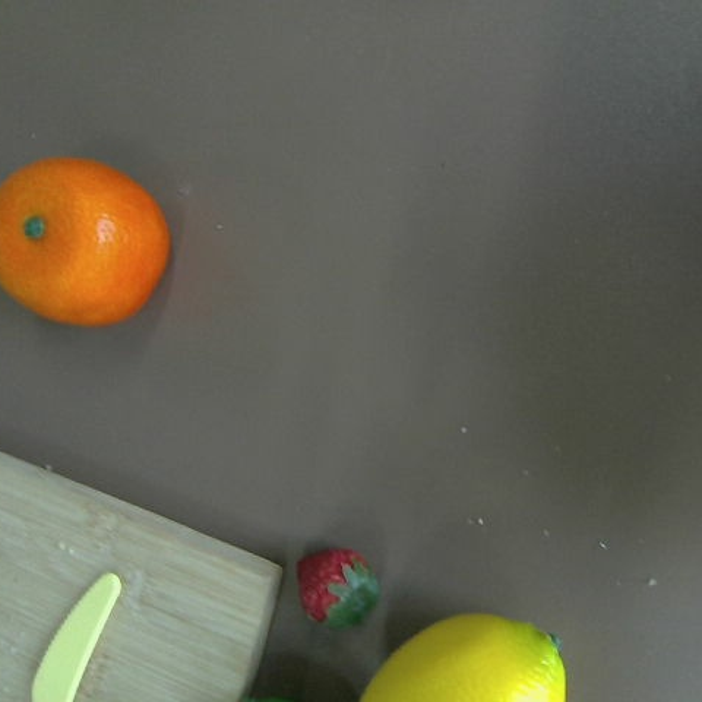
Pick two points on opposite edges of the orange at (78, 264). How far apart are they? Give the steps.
Actual size ≈ 7.1 cm
Opposite edges: (78, 158), (78, 325)
Size in pixels = 325 - 158 = 167 px
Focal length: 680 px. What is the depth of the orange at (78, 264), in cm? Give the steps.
Depth = focal length · actual size / size in pixels = 680 · 7.1 / 167 = 28.9 cm
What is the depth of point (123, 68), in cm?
33.1
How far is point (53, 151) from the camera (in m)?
0.340
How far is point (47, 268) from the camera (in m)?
0.275
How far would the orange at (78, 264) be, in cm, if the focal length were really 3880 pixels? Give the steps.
Depth = focal length · actual size / size in pixels = 3880 · 7.1 / 167 = 165.0 cm
